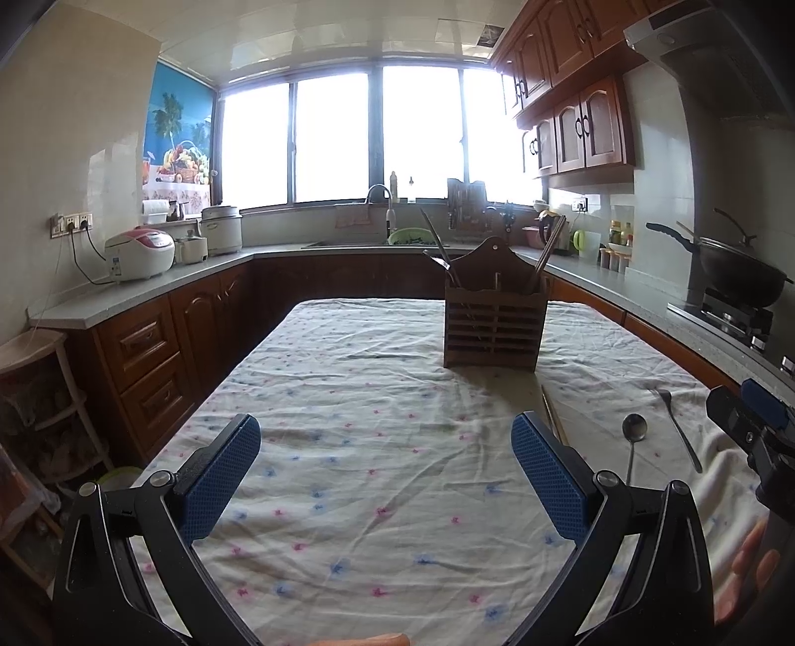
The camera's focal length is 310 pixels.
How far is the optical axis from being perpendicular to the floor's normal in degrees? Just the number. 20
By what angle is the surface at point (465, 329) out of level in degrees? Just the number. 89
